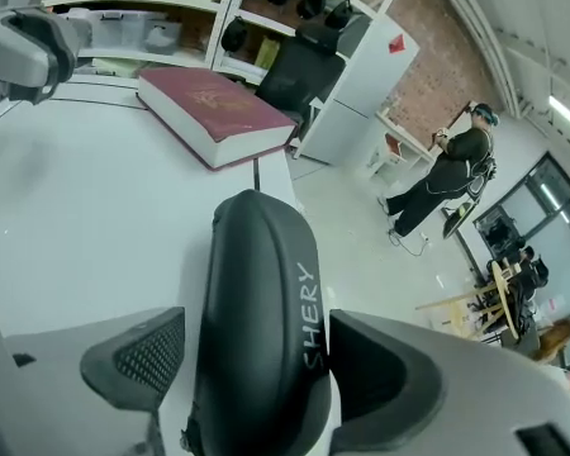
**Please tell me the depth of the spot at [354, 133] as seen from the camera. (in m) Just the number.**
1.836

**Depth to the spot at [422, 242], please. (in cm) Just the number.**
229.3

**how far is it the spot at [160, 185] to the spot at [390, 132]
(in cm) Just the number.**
246.7

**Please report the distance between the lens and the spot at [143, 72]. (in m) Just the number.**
0.183

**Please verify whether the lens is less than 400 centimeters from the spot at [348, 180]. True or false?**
true

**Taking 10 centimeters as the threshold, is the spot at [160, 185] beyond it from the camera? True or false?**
true

